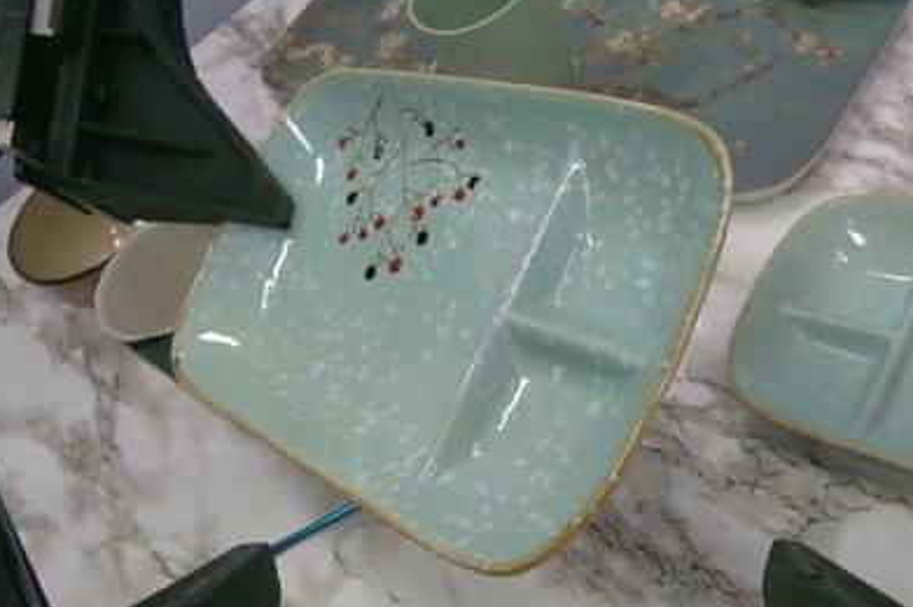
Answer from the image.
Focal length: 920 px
Prompt: is the plate at <458, 339> left of the jaws
Reply YES or NO.
Response: YES

Prompt: tcp to the plate at <458, 339> along the approach axis, how far
Use cm. Roughly is fine.
Response: ~13 centimetres

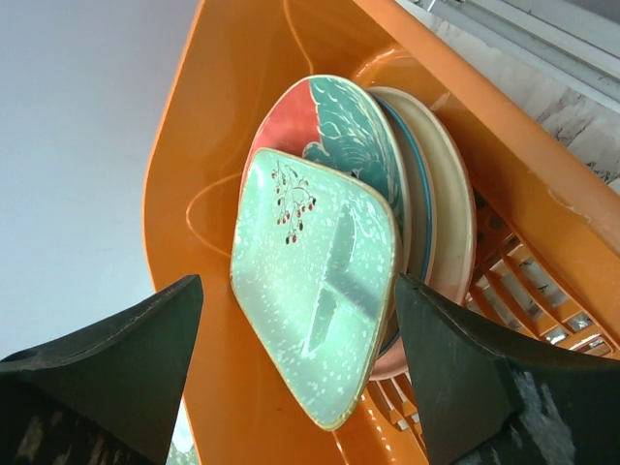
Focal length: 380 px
Prompt: tcp to the dish at <313, 295> along the approach axis, how far
Use cm. Roughly is fine.
Response: ~5 centimetres

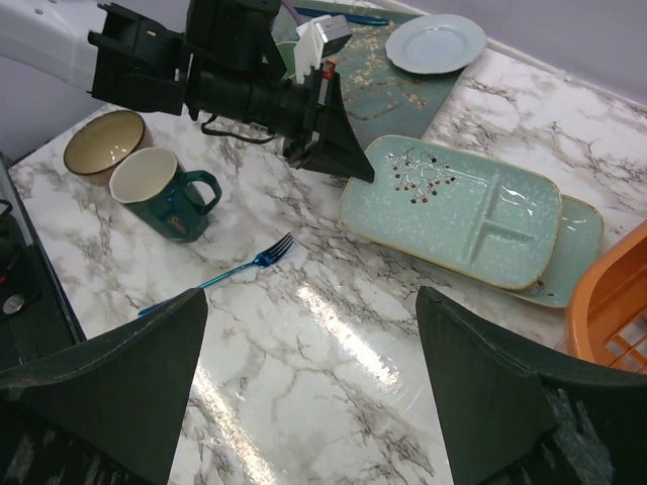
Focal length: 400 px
Prompt: tcp to the plate at <477, 216> along the approach axis, how far
Use cm. Roughly is fine.
Response: ~21 centimetres

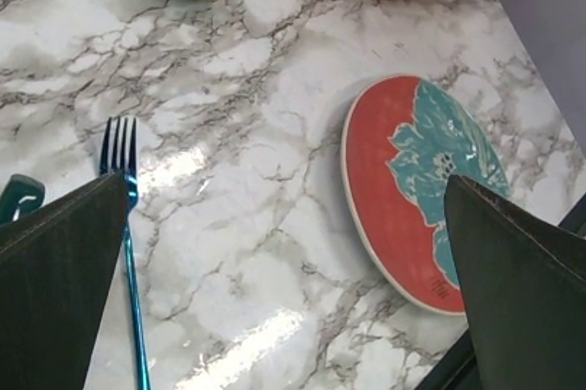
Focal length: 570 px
Prompt: tcp to the plate at <410, 133> along the approach axis, how far
Use cm. Roughly is fine.
Response: ~24 centimetres

